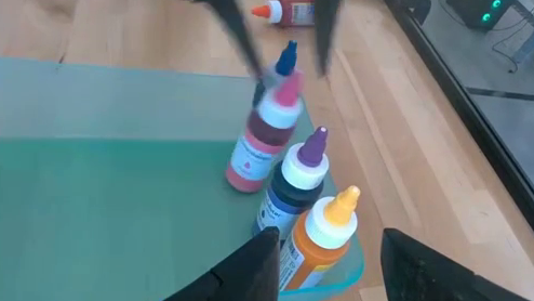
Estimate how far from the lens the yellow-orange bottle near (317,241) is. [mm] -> Close to 200 mm.
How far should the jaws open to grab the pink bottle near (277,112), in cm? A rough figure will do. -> Approximately 3 cm.
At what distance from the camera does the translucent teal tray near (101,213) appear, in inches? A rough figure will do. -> Approximately 10 in.
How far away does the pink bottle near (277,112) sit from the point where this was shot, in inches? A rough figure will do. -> Around 9 in.
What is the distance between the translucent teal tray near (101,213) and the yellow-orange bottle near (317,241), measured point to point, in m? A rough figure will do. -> They're about 0.17 m apart.
